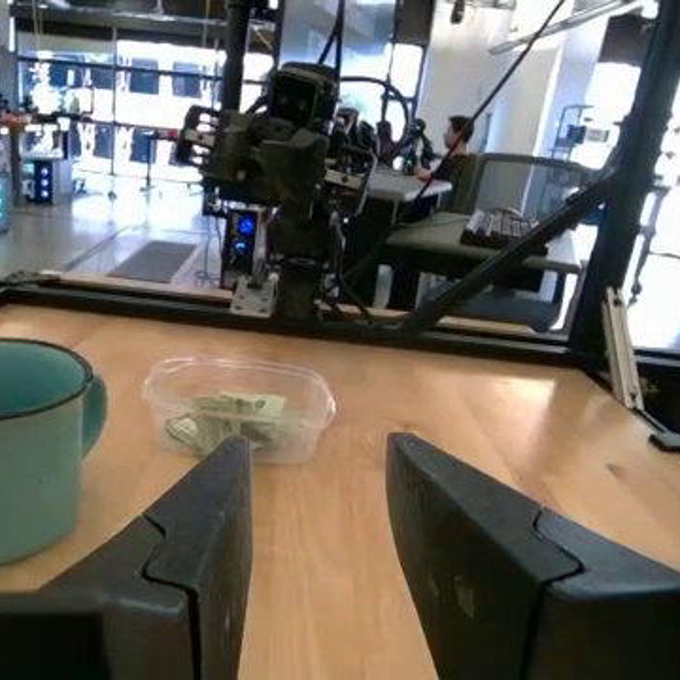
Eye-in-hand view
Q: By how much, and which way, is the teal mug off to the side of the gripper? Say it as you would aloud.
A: Left: one hundred thirty millimetres.
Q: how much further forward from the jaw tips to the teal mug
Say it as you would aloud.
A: One hundred seventy-three millimetres.
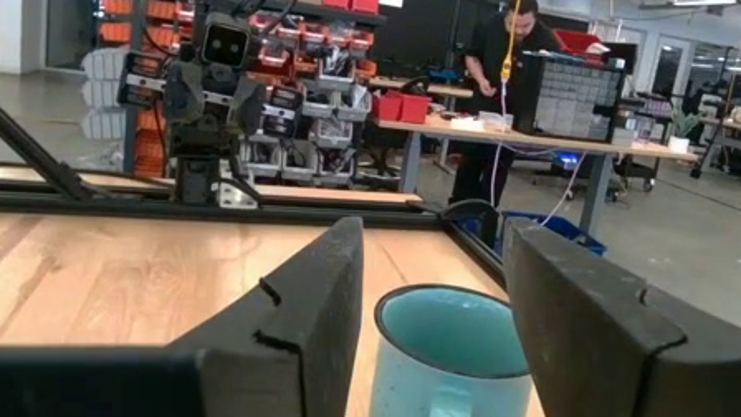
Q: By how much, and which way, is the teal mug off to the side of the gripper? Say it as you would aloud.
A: Right: twenty-nine millimetres.
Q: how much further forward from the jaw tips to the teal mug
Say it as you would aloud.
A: One hundred thirty-two millimetres.
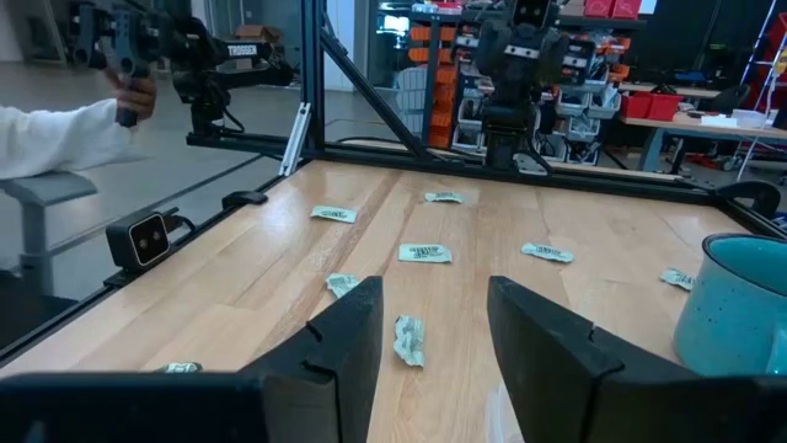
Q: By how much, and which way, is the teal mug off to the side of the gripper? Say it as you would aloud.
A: Right: two hundred twenty-six millimetres.
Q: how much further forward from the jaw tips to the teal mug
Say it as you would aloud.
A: One hundred thirty-eight millimetres.
